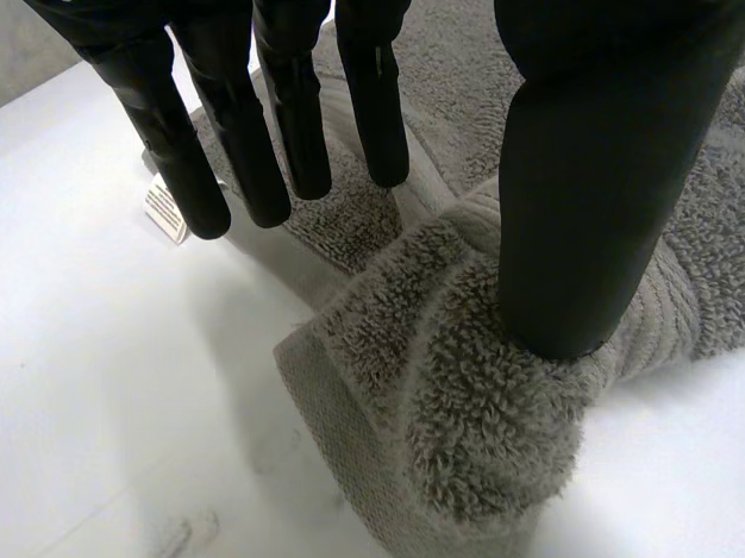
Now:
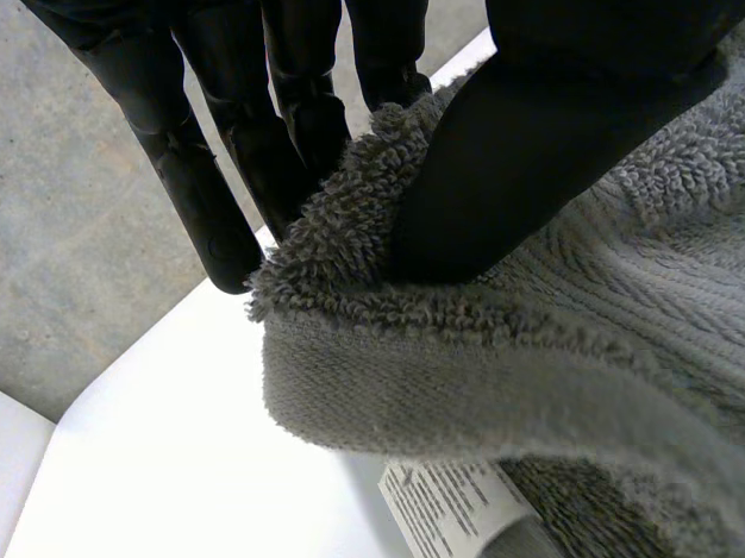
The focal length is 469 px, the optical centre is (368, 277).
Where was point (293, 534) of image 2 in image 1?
[43, 296]
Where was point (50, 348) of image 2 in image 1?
out of view
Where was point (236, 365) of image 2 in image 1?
[17, 188]
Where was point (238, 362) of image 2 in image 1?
[20, 185]
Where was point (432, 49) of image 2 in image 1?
out of view
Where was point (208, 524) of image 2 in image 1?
out of view
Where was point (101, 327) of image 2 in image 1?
out of view
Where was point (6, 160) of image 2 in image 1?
out of view
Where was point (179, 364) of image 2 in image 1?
out of view
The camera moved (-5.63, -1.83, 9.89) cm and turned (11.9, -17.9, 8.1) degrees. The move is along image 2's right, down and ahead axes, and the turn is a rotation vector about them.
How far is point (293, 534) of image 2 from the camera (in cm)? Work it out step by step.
In image 1: (43, 296)
Lens distortion: small
Corrected for the turn = (43, 296) rotated by (-11.9, 17.9, -8.1) degrees = (230, 418)
Parallax in y = 418 - 534 = -116 px
Pixels from centre = 418 - 277 = 141 px
Depth = (focal length · move down - pixels from centre · move ahead) / parallax = (469 · (-1.83) - 141 · 9.89) / (-116) = (-858.27 - 1394.49) / (-116) = -2252.76 / (-116) = 19.4 cm
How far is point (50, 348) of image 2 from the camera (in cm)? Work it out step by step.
In image 1: out of view, so can't triangulate
Depth ≈ 49.8 cm
